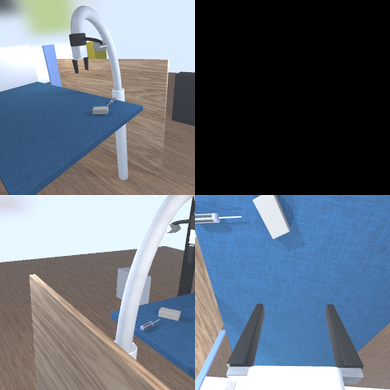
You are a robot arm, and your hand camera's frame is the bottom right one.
How far is the screwdriver @ (x=207, y=218) from where the picture was taken?
Answer: 28.9 cm
Where along the depth axis is the spot at (x=369, y=244), counting from the camera?
Answer: 33.6 cm
Estimate depth: the block @ (x=272, y=215).
Answer: 27.4 cm
hey which is further back, the spot at (x=321, y=364) or the spot at (x=388, y=321)
Answer: the spot at (x=321, y=364)
In this image, which is closer: the spot at (x=361, y=239) or the spot at (x=269, y=282)?
Answer: the spot at (x=361, y=239)
The spot at (x=244, y=232) — depth?
Answer: 32.5 cm
